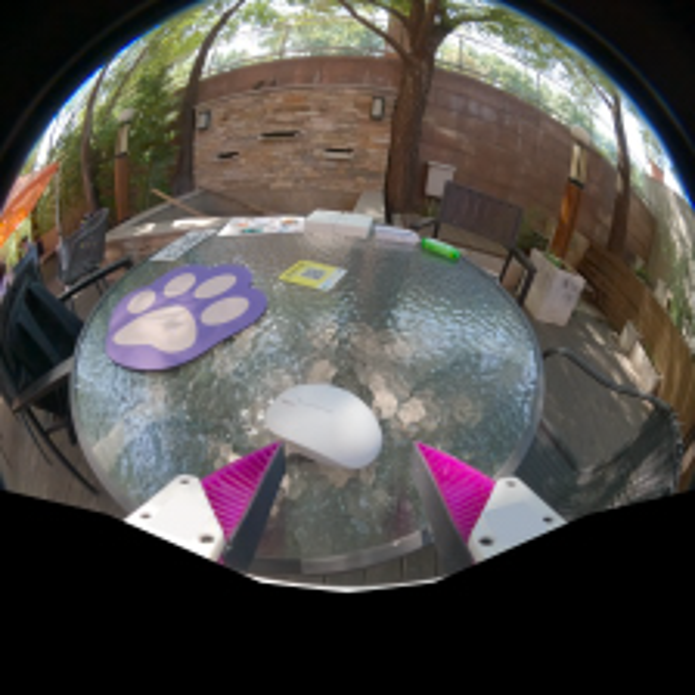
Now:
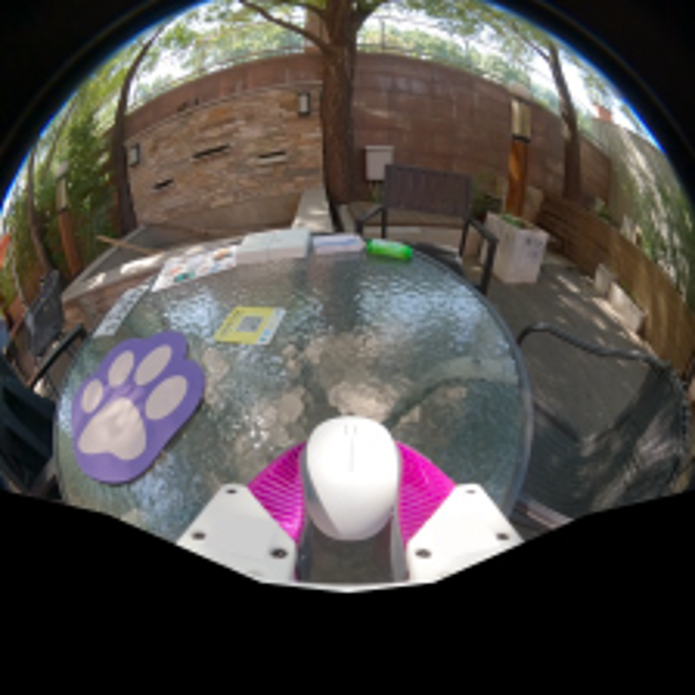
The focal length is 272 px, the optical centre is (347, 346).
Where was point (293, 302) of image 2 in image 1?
[352, 267]
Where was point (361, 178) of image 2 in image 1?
[420, 191]
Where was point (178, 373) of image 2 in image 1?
[241, 295]
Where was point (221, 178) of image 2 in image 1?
[285, 162]
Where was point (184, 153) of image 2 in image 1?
[254, 130]
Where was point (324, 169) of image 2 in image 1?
[386, 175]
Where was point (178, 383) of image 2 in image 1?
[240, 301]
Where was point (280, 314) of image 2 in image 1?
[341, 273]
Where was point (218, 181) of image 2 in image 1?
[282, 164]
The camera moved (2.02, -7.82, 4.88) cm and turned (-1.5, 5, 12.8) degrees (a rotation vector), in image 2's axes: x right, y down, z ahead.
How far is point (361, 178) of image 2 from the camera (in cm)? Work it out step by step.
Match in image 1: (420, 191)
Lens distortion: too large to triangulate
Depth ≈ 286.9 cm
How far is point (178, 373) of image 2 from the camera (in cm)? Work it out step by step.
Match in image 1: (241, 295)
Lens distortion: too large to triangulate
Depth ≈ 30.1 cm
